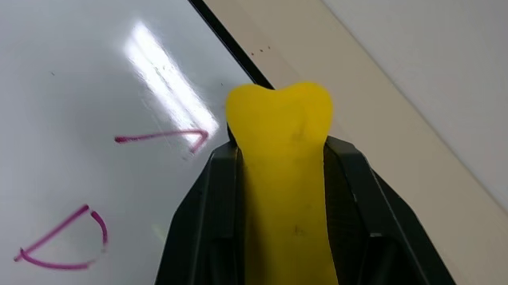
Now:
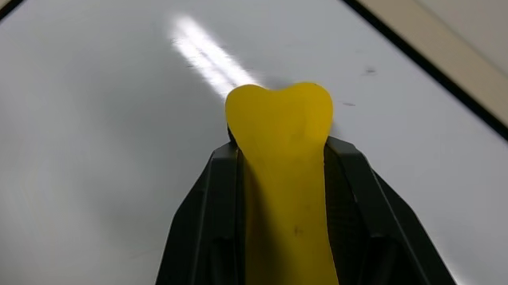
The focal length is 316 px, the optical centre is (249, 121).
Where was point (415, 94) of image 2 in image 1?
hidden
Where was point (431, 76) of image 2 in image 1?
hidden
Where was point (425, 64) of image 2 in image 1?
hidden
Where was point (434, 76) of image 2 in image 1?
hidden
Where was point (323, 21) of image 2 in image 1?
[204, 51]
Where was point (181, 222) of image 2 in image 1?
on the gripper
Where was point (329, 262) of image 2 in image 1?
on the gripper
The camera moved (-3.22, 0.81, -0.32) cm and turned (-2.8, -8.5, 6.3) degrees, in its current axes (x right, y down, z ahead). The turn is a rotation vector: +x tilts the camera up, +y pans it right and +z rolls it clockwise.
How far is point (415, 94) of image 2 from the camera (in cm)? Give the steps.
Same point in image 1: hidden, so can't triangulate
Depth ≈ 11.9 cm
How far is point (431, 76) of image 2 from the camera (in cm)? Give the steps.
Same point in image 1: hidden, so can't triangulate
Depth ≈ 12.0 cm
